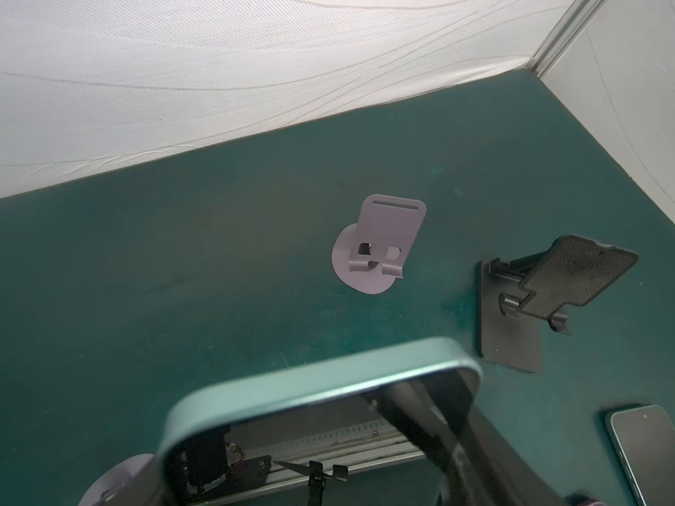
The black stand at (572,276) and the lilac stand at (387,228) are 0.173 m apart.
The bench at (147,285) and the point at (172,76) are 0.214 m apart.
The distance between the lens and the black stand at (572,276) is 0.269 m.
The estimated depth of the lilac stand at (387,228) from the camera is 0.267 m.
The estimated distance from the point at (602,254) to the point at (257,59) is 0.388 m.
